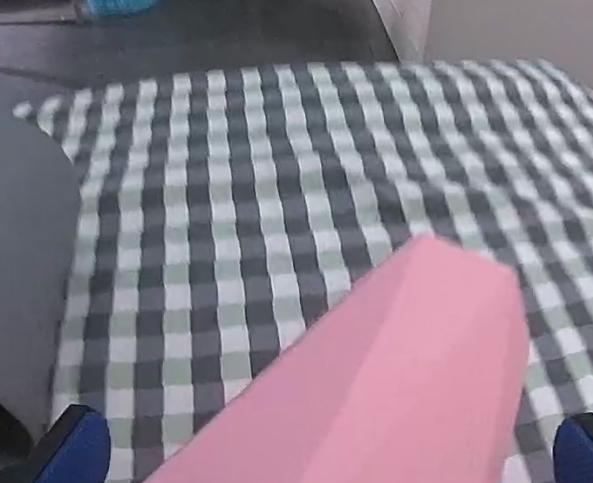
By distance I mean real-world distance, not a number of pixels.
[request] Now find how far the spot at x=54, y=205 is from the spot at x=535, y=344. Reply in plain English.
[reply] distance from the spot at x=535, y=344 to the spot at x=54, y=205 is roughly 6.5 in
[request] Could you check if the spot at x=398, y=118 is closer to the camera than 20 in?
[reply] Yep.
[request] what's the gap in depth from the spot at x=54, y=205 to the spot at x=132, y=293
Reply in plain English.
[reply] Along the optical axis, the spot at x=132, y=293 is offset behind the spot at x=54, y=205 by 1.0 in.
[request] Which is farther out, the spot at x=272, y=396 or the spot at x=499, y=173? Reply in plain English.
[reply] Depth comparison of the spot at x=272, y=396 and the spot at x=499, y=173: the farther is the spot at x=499, y=173.
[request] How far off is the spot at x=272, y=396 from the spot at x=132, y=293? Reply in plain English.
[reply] The vector from the spot at x=132, y=293 to the spot at x=272, y=396 has a length of 4.0 in.
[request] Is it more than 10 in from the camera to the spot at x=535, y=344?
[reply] Nope.
